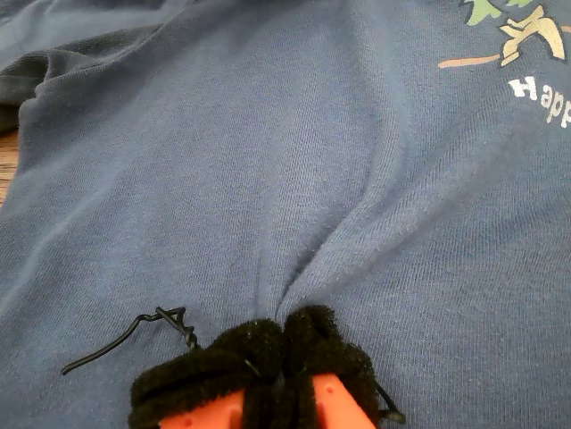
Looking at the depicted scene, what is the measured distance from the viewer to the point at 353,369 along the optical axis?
0.08 m
